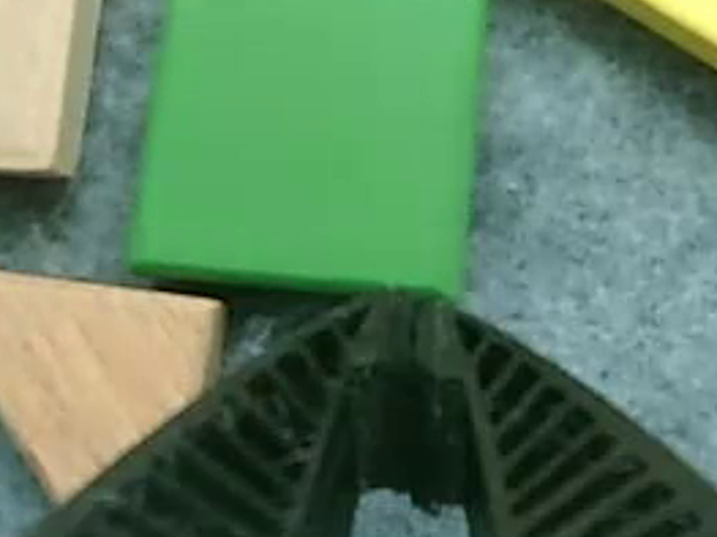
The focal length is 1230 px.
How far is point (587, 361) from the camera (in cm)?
13.8
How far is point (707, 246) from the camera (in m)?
0.14
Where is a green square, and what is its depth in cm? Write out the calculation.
Pixel: (309, 156)
Endpoints: (152, 114), (475, 141)
Size in pixels = sqrt((475 - 152)**2 + (141 - 114)**2) = 324 px
Real size ~ 3.4 cm
Distance from the camera = focal length * real size / size in pixels = 1230 * 3.4 / 324 = 12.9 cm
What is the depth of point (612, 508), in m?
0.09
